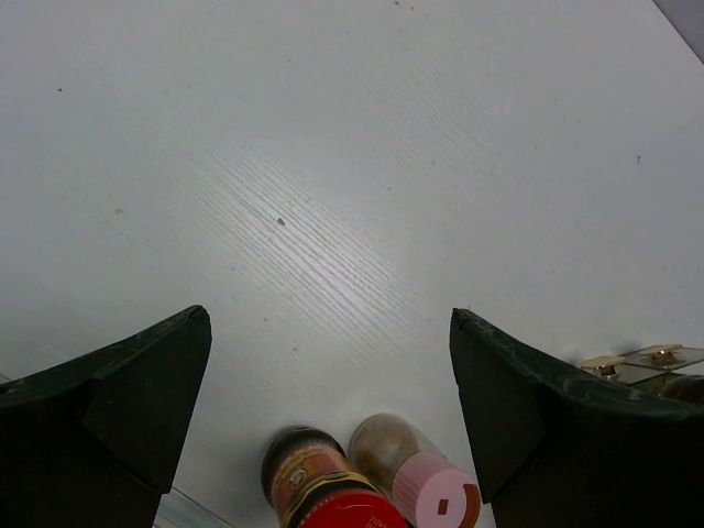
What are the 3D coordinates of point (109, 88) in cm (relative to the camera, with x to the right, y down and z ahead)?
(-17.5, -13.4, 31.9)

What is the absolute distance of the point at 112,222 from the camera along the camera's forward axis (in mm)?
315

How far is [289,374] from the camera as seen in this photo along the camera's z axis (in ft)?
1.136

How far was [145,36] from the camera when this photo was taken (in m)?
0.329

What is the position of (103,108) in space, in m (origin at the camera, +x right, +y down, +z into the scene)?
(-0.178, -0.119, 0.317)

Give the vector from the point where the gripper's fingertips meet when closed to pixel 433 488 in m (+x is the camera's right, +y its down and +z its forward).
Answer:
(0.060, 0.118, 0.113)

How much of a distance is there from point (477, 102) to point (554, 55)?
0.384 feet

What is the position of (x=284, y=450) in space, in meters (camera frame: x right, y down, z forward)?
(-0.043, 0.131, 0.309)

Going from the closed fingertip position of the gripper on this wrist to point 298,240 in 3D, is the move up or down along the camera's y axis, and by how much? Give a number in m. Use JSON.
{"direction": "up", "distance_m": 0.039}

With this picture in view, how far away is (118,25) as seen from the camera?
324 mm

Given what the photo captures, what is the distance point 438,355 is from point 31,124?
36.5 centimetres

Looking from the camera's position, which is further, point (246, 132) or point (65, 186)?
point (246, 132)

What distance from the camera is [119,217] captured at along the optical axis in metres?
0.316

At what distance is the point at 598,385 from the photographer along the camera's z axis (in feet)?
0.264

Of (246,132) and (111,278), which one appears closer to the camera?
(111,278)

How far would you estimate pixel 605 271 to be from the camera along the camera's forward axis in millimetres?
453

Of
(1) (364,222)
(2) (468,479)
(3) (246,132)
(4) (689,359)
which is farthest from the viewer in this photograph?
(4) (689,359)

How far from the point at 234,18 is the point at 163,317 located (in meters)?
0.248

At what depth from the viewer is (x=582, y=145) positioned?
454mm

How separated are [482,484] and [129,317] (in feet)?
0.918

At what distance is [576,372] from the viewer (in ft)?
0.294

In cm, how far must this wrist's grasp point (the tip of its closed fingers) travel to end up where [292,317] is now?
20.5

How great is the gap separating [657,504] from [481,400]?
2.33 inches

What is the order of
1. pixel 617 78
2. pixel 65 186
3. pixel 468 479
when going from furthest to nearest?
pixel 617 78 → pixel 65 186 → pixel 468 479

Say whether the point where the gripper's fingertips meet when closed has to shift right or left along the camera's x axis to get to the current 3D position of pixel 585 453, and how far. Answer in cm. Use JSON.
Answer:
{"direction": "right", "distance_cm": 4.1}

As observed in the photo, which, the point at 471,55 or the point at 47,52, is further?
the point at 471,55

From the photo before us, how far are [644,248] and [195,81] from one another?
19.06 inches
